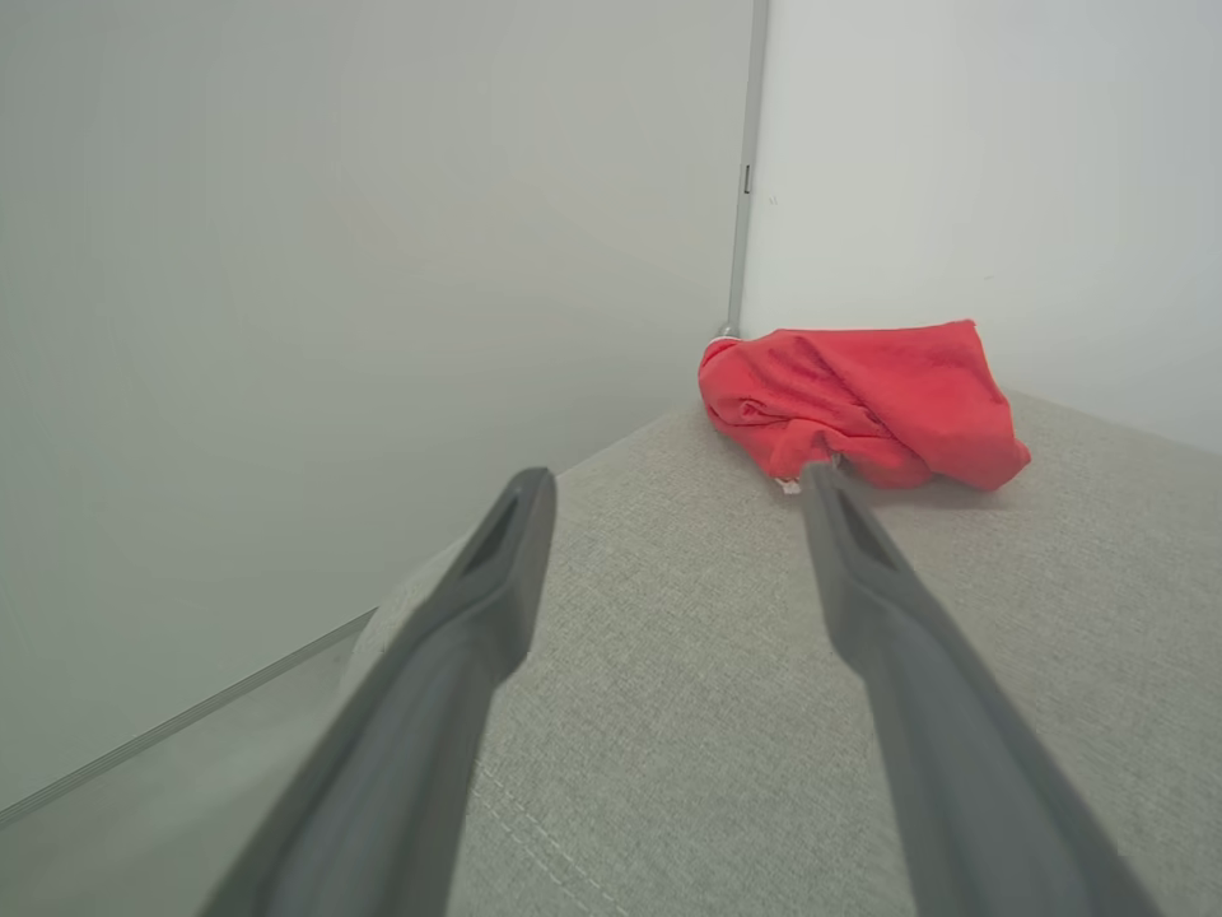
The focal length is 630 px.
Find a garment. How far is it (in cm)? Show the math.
Position in the image: (870, 403)
Edges: (711, 420), (1008, 404)
Span in pixels = √((1008 - 711)² + (420 - 404)²) = 297 px
Actual span ≈ 16.8 cm
Depth = focal length × actual span / span in pixels = 630 × 16.8 / 297 = 35.6 cm
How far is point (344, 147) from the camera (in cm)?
48.1
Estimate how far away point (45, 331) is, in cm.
38.8
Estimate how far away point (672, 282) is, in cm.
80.9
